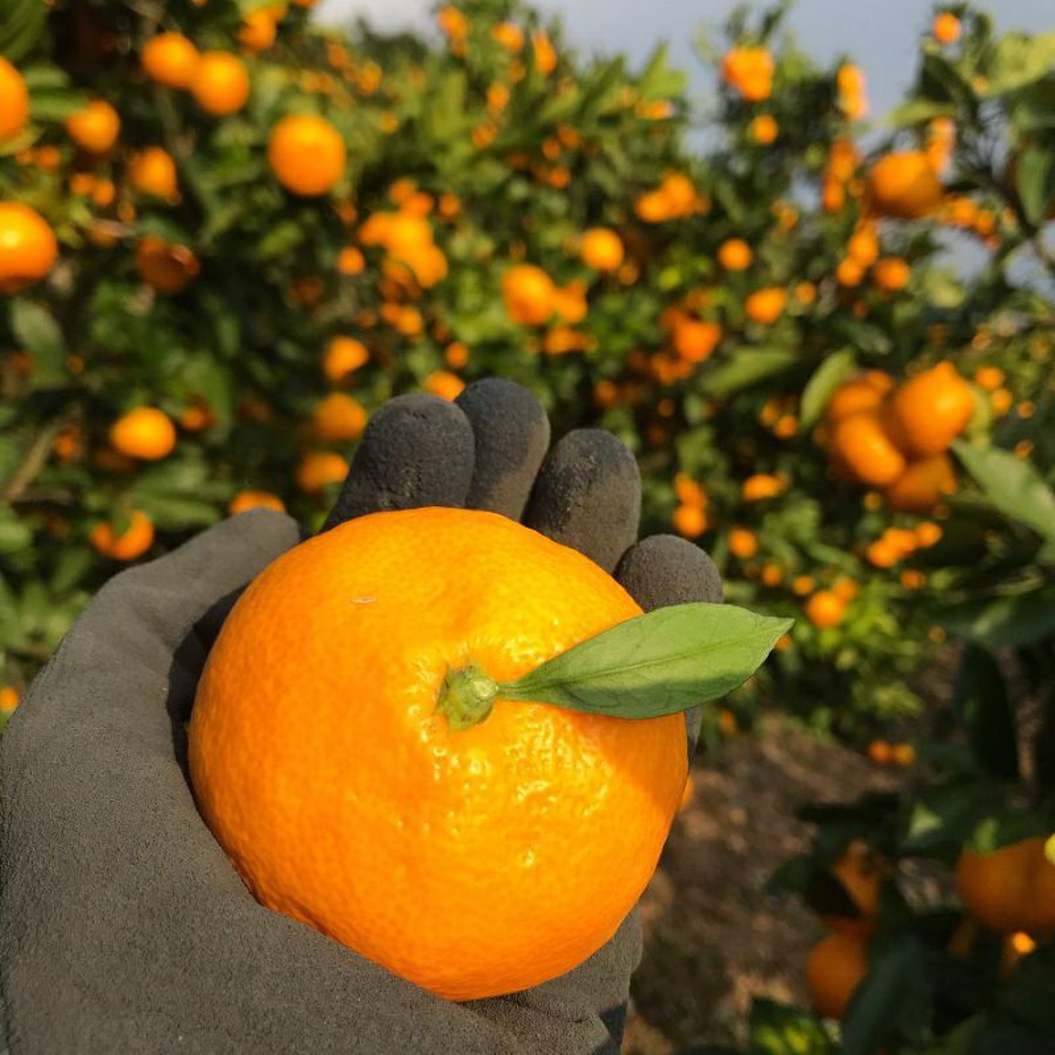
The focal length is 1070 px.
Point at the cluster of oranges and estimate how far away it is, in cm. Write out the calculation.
Position in the image: (900, 434)
Edge pixels: (831, 460), (973, 404)
Apparent size = √((973 − 831)² + (460 − 404)²) = 153 px
Real size ≈ 12.0 cm
Depth = focal length × real size ÷ apparent size = 1070 × 12.0 ÷ 153 = 83.9 cm
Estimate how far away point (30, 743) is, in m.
0.450
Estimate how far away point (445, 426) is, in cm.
55.5
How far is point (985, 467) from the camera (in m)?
0.692
